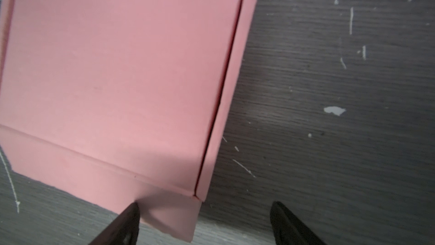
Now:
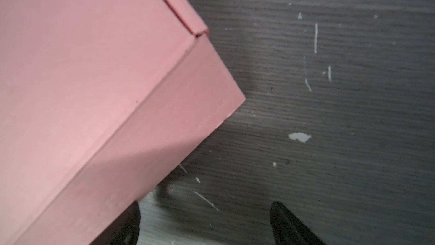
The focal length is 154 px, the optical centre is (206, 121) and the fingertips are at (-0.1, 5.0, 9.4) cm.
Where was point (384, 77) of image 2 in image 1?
[419, 55]
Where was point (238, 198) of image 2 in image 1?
[274, 166]
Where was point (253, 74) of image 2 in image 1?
[291, 53]
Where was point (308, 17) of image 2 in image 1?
[344, 3]
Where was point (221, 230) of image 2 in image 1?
[258, 195]
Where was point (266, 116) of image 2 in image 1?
[302, 91]
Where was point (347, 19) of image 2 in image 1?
[381, 3]
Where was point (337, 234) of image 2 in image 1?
[370, 203]
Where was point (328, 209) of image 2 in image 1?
[362, 179]
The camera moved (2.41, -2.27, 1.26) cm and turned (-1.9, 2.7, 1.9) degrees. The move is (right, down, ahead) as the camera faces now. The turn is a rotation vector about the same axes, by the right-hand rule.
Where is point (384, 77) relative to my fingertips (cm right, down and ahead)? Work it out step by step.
Same point in image 1: (419, 55)
Lens distortion: small
Without the rotation = (419, 55) rotated by (1.9, -2.7, -1.9) degrees = (400, 46)
Parallax in y = 46 - 77 = -31 px
Pixels from centre = 46 - 121 = -75 px
Depth = (focal length * move down - pixels from centre * move ahead) / parallax = (154 * (-2.27) - (-75) * 1.26) / (-31) = (-349.58 - (-94.5)) / (-31) = -255.08 / (-31) = 8.2 cm
Right of the camera ~ 9.5 cm
Down from the camera ~ -2.2 cm
From the fingertips = (right, down, depth) - fingertips = (9.5, -2.2, 8.2) - (-0.1, 5.0, 9.4) = (9.6, -7.2, -1.2) cm
Would the fingertips close on that exact spot? no
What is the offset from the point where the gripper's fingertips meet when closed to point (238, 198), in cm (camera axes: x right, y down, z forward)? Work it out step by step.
Same point in image 1: (274, 166)
Lens distortion: small
Without the rotation = (274, 166) rotated by (1.9, -2.7, -1.9) degrees = (266, 158)
Parallax in y = 158 - 198 = -40 px
Pixels from centre = 158 - 121 = 37 px
Depth = (focal length * move down - pixels from centre * move ahead) / parallax = (154 * (-2.27) - 37 * 1.26) / (-40) = (-349.58 - 46.62) / (-40) = -396.2 / (-40) = 9.9 cm
Right of the camera ~ 2.1 cm
Down from the camera ~ 4.6 cm
From the fingertips = (right, down, depth) - fingertips = (2.1, 4.6, 9.9) - (-0.1, 5.0, 9.4) = (2.2, -0.4, 0.5) cm
Would the fingertips close on that exact spot? maybe
